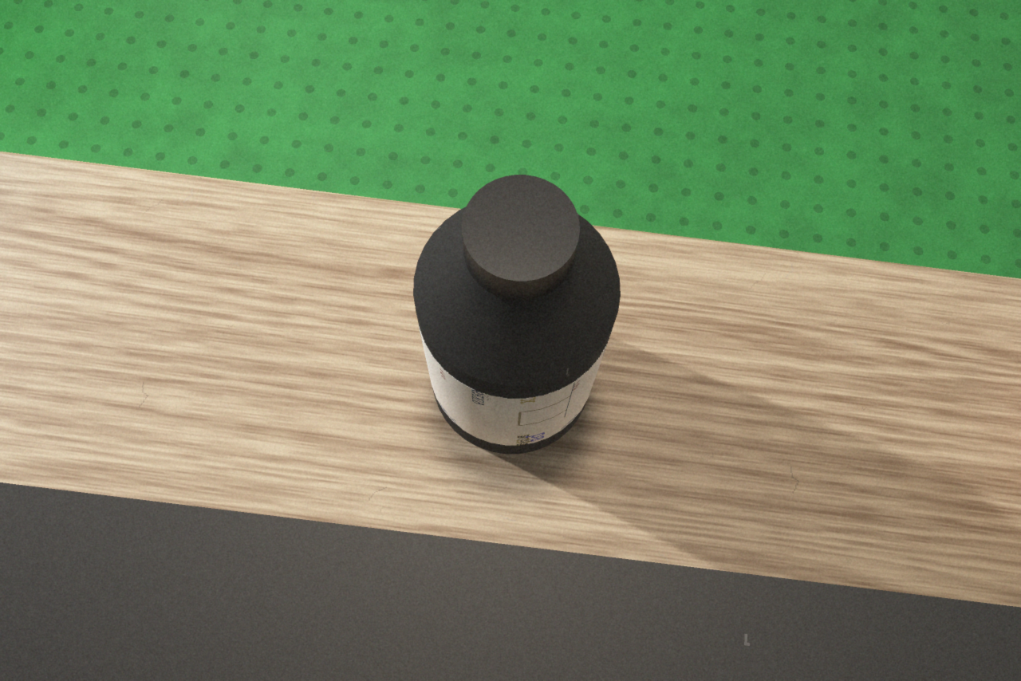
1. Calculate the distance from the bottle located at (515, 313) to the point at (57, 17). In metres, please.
Approx. 1.308 m
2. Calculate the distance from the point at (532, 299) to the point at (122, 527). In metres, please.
Approx. 0.135 m
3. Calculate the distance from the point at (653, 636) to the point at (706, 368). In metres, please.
Approx. 0.241 m
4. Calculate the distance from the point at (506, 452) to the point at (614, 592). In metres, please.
Approx. 0.216 m
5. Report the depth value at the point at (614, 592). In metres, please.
Approx. 0.124 m
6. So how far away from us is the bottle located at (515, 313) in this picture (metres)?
Approx. 0.244 m
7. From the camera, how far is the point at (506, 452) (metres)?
Approx. 0.340 m
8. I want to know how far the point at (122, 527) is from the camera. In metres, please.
Approx. 0.126 m
